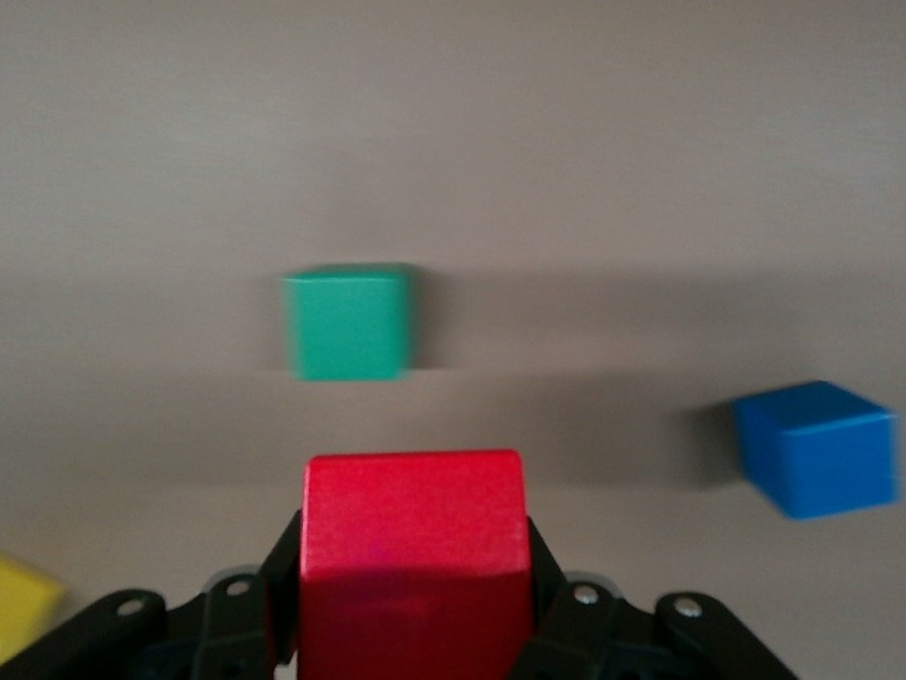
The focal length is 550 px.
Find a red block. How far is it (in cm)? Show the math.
Pixel: (412, 563)
Edges: (299, 565), (531, 565)
Size in the image = 531 - 299 = 232 px
Actual size ≈ 5.1 cm
Distance = focal length × actual size / size in the image = 550 × 5.1 / 232 = 12.1 cm
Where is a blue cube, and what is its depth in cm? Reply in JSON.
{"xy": [820, 446], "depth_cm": 24.8}
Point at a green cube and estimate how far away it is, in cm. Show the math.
Pixel: (350, 323)
Edges: (348, 270), (350, 380)
Size in the image = √((350 - 348)² + (380 - 270)²) = 110 px
Actual size ≈ 4.7 cm
Distance = focal length × actual size / size in the image = 550 × 4.7 / 110 = 23.5 cm
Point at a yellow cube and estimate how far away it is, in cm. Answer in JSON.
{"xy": [24, 602], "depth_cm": 31.7}
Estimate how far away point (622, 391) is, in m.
0.294
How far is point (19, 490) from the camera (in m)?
0.313
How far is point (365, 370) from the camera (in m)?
0.236
